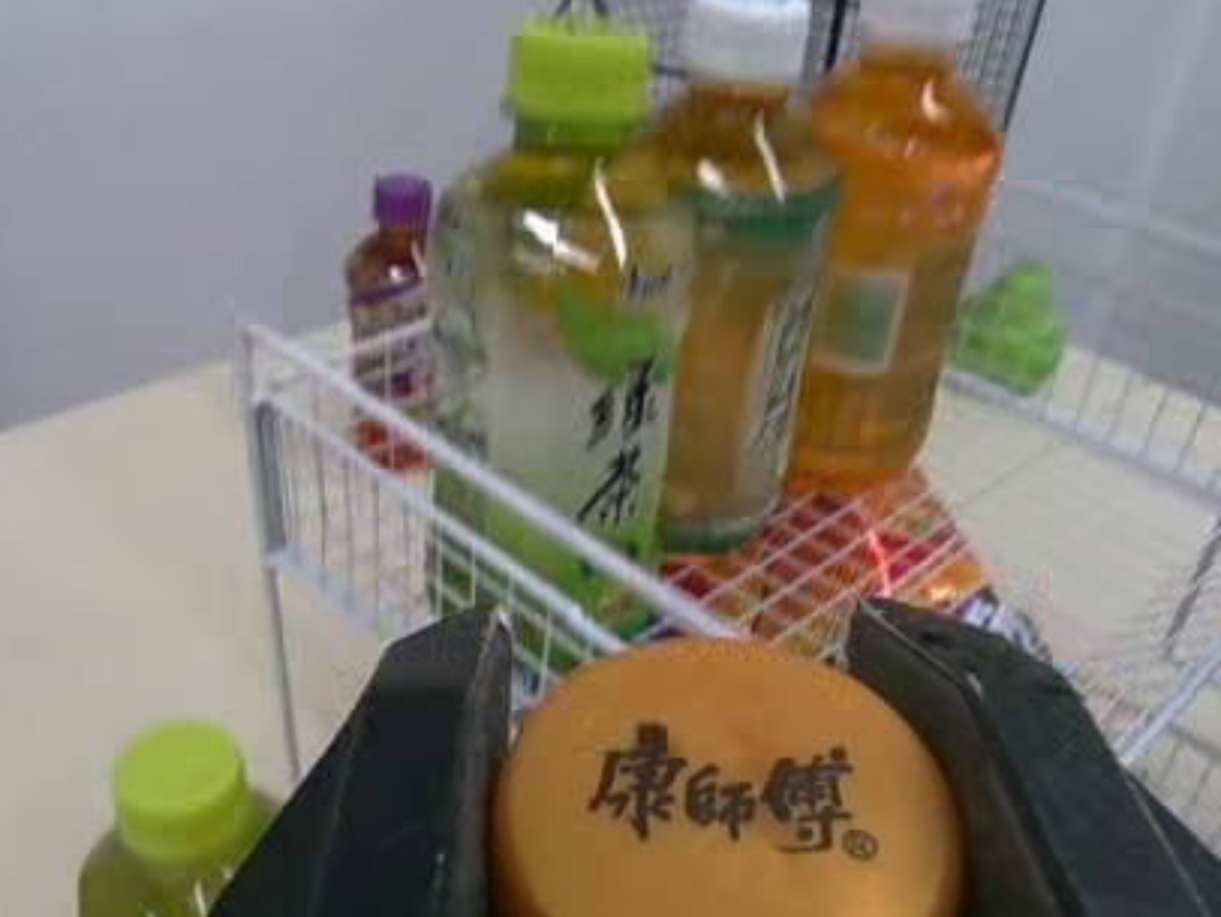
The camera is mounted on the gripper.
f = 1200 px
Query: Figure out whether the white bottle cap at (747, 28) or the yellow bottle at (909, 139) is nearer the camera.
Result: the white bottle cap
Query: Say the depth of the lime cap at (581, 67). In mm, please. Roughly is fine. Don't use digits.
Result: two hundred twenty-five millimetres
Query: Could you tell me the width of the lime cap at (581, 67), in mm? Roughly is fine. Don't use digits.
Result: nineteen millimetres
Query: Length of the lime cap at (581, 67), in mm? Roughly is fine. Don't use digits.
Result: twenty-seven millimetres
